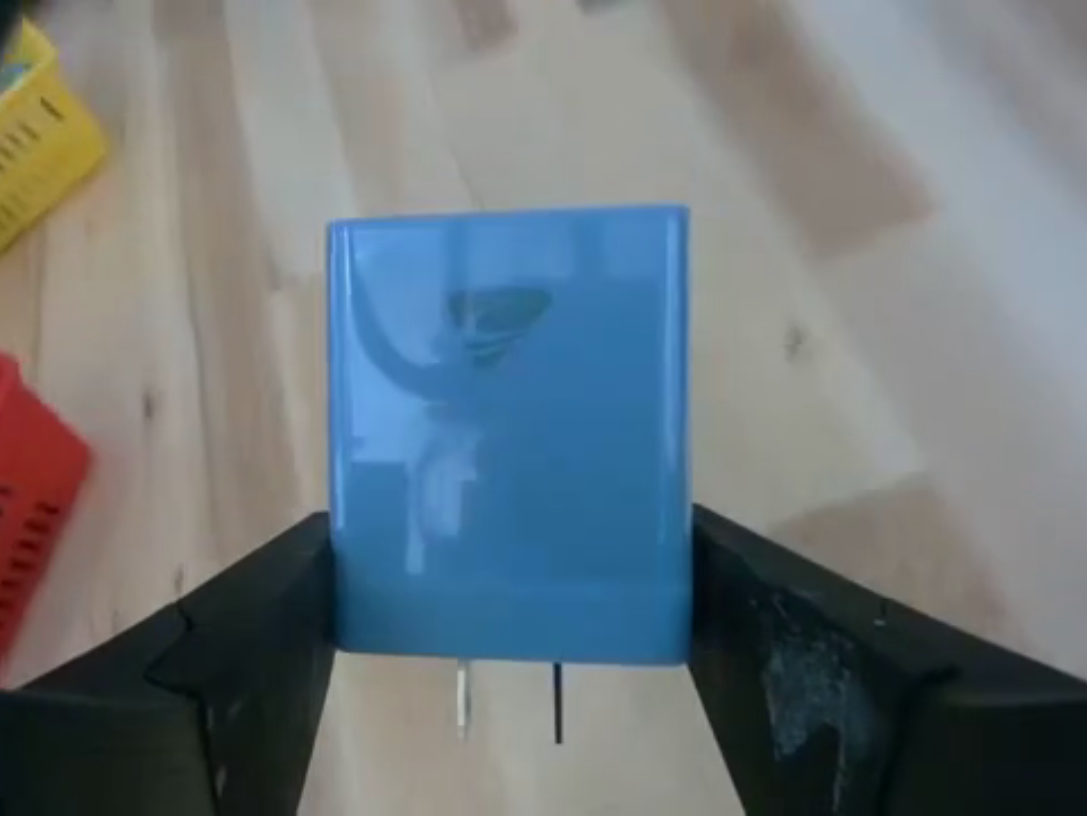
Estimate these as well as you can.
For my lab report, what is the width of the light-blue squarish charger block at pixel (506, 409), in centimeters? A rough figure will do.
4 cm.
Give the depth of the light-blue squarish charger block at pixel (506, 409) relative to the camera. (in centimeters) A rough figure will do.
9 cm.
